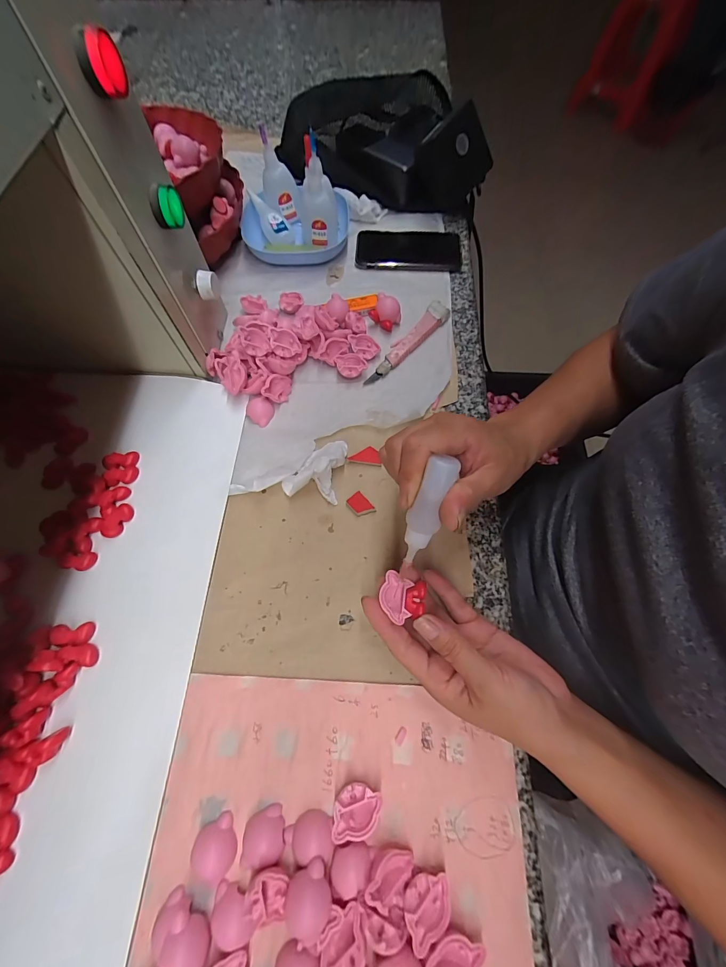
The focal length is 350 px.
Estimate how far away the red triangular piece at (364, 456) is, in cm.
35.3
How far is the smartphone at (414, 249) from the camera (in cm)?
47.0
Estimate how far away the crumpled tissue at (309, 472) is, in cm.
33.7
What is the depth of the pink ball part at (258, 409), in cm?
37.2
